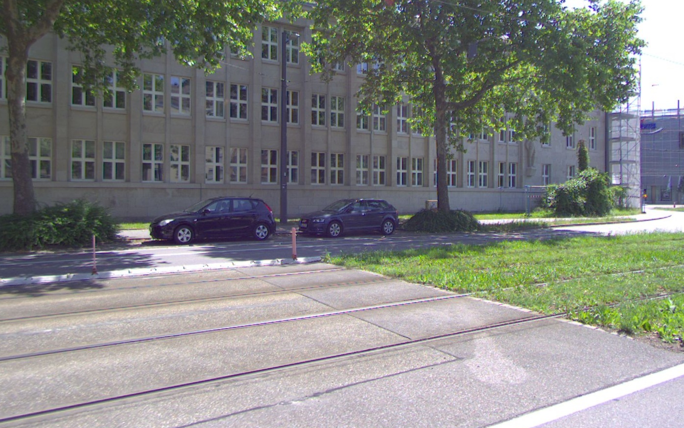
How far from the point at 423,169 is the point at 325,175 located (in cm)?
807

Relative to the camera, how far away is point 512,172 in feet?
131

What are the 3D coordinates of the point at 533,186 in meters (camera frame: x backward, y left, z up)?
(-40.42, -15.66, 2.18)

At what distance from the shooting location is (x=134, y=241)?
1504 cm

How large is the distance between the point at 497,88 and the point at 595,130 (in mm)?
22841

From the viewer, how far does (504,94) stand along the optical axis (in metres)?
24.6

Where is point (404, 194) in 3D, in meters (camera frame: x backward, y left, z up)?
(-33.19, -4.23, 1.30)

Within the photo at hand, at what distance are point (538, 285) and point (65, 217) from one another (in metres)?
12.7

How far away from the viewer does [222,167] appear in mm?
26568

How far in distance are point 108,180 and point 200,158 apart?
4719 mm

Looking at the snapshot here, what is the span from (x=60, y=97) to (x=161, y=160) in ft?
17.8

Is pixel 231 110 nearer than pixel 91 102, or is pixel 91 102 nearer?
pixel 91 102

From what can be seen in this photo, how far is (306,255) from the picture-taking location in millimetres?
10840

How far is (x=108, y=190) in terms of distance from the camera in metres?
23.2

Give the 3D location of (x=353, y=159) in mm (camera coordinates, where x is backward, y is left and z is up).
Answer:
(-30922, -706, 3365)

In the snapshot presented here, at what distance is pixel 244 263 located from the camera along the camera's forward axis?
32.9 ft

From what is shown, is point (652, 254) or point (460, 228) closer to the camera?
point (652, 254)

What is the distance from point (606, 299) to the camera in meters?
6.94

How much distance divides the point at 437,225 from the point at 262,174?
12825mm

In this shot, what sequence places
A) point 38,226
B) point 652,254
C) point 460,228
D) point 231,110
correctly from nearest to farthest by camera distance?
point 652,254, point 38,226, point 460,228, point 231,110

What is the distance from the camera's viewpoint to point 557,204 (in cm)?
3397

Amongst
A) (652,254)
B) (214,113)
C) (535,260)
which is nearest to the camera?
(535,260)

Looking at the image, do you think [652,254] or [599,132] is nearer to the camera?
[652,254]
